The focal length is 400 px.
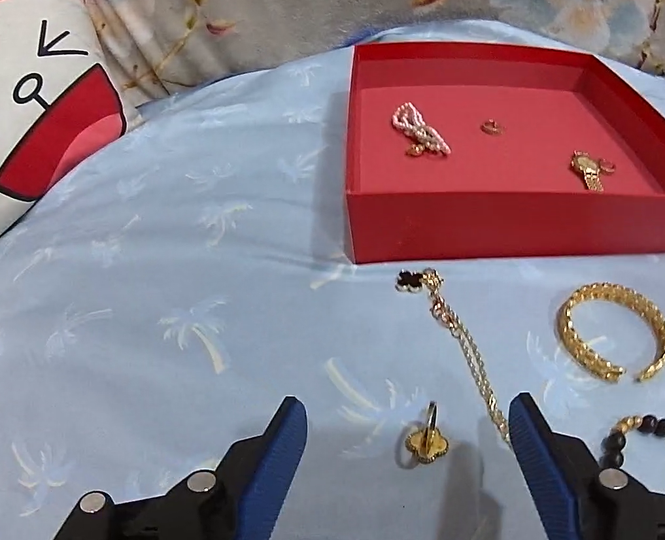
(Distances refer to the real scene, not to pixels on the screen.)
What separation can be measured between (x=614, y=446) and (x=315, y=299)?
0.149m

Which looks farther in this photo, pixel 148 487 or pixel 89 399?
pixel 89 399

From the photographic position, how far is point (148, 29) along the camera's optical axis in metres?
0.425

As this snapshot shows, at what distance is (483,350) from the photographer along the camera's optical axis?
16.0cm

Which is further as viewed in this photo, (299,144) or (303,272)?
(299,144)

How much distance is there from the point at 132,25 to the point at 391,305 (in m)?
0.521

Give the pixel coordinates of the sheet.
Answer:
(143, 329)

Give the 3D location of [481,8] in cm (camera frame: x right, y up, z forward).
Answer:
(16.1, 31.8, 38.3)

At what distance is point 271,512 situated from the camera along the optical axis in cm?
7.9

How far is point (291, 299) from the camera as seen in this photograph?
19.8 cm

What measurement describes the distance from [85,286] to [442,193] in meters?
0.227

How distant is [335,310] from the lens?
0.189 metres

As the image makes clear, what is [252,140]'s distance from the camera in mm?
344

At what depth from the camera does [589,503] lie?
0.057 metres

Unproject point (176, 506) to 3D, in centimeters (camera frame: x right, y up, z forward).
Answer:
(-3.3, -4.5, 6.5)

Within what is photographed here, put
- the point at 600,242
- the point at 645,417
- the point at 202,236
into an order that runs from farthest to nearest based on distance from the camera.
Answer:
the point at 202,236 → the point at 600,242 → the point at 645,417

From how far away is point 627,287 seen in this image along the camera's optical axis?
0.538 feet

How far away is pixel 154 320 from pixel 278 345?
0.075 metres
